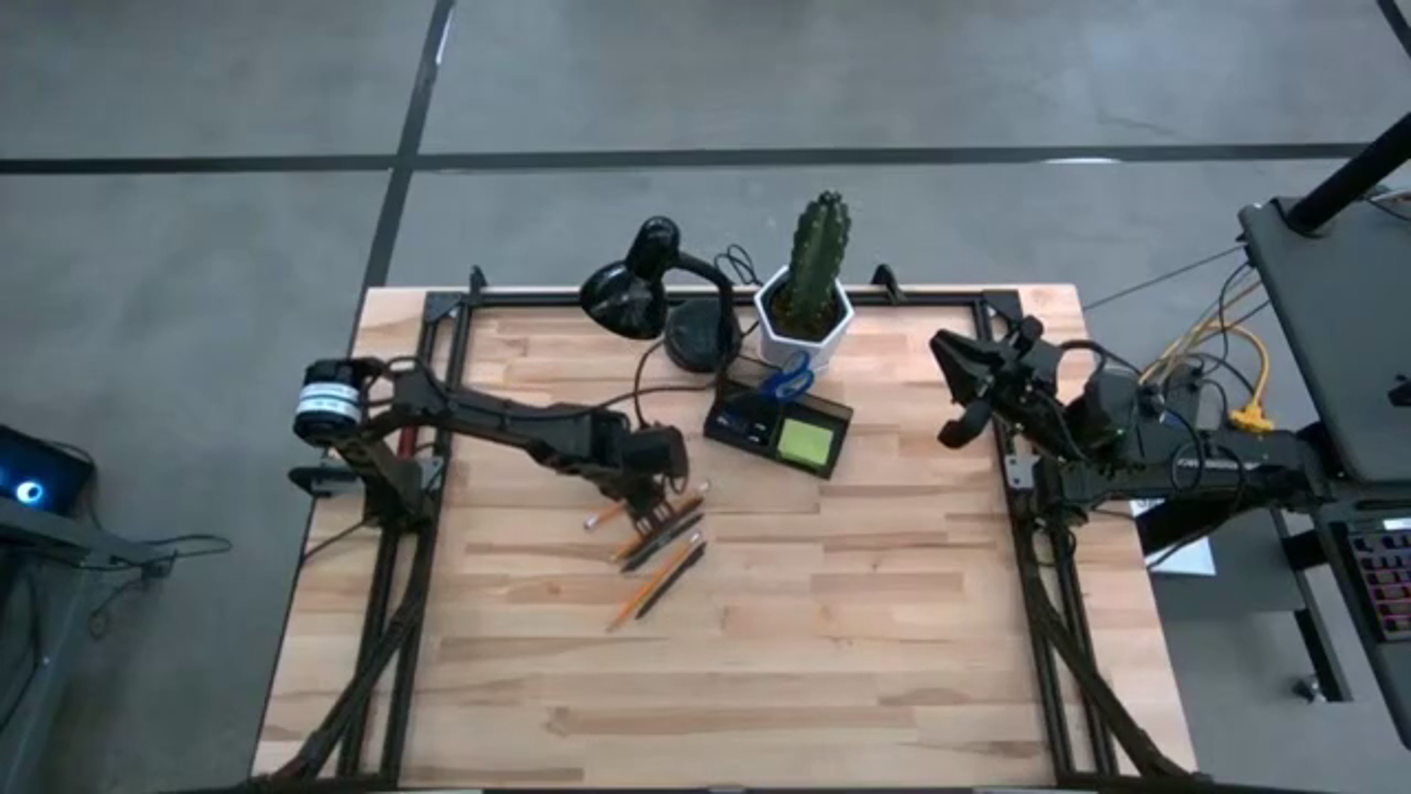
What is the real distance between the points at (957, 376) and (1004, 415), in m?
0.066
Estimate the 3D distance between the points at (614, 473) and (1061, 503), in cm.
56.7
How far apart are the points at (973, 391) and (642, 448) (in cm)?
37.5
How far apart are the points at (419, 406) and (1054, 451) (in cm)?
66.9
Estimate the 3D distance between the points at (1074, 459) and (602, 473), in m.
0.521
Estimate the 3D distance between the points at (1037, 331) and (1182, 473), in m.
0.280
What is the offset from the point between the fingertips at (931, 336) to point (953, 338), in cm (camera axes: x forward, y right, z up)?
-0.7, 2.3, -0.3
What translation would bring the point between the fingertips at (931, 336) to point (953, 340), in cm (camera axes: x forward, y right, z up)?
-0.6, 2.3, -0.6
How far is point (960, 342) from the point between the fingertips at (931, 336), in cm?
3.2
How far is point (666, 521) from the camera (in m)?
0.905
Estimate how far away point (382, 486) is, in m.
0.869
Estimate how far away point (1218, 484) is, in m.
0.849
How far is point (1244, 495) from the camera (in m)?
0.855
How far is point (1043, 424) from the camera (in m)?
0.761
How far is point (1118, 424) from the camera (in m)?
0.687
